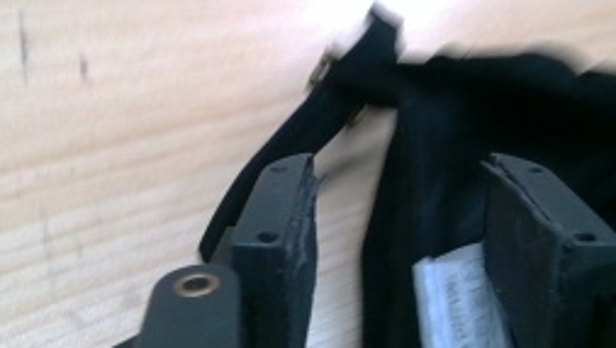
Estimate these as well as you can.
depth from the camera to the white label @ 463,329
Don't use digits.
Nine centimetres.

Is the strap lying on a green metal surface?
No, the surface under the strap is light-coloured and looks like wood.

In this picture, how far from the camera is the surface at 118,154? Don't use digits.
Nineteen centimetres.

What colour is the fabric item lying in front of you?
The fabric item is black.

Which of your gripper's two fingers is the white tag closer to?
The right finger

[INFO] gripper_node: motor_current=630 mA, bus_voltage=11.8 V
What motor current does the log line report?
630 mA

